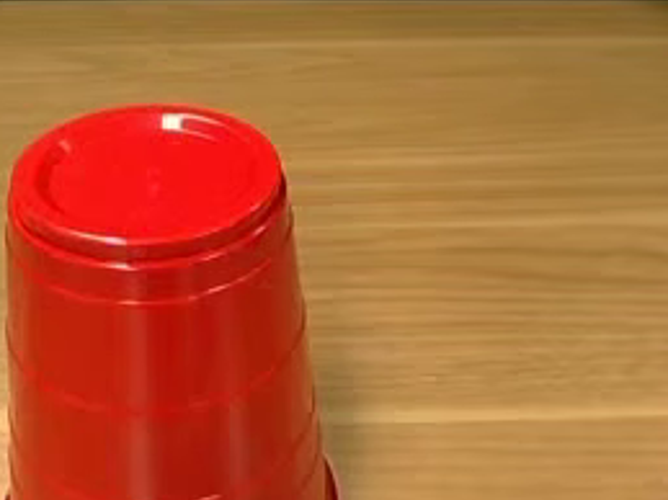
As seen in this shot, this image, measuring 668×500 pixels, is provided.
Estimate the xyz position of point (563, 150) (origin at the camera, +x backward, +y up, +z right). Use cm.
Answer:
(-46.8, 4.6, 10.5)

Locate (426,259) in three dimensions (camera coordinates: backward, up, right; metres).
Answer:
(-0.394, -0.003, 0.035)

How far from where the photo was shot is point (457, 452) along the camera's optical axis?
1.026 ft

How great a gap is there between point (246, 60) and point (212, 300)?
342 mm

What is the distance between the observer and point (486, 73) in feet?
1.74

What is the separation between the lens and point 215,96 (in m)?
0.50

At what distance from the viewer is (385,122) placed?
1.585ft

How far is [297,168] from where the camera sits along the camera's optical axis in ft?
1.46

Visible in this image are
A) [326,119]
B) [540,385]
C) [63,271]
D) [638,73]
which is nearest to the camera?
[63,271]

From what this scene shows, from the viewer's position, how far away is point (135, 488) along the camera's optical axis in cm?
22.6

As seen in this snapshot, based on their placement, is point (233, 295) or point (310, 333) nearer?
point (233, 295)

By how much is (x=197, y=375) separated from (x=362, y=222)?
20.4 cm

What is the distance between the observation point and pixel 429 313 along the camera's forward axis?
36.7 cm

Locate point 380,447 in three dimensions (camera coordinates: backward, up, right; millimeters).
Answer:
(-313, -60, 14)

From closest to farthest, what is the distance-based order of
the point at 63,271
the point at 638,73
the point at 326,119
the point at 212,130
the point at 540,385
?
the point at 63,271
the point at 212,130
the point at 540,385
the point at 326,119
the point at 638,73

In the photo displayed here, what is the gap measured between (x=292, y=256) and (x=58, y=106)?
290 millimetres

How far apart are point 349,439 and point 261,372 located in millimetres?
95

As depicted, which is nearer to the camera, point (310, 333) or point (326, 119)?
point (310, 333)

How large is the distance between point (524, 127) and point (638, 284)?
0.12 metres

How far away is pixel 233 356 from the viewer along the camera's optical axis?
0.22 meters

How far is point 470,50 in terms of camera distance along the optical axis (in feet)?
1.82

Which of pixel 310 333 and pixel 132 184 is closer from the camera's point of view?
pixel 132 184

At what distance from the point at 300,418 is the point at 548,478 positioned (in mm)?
95
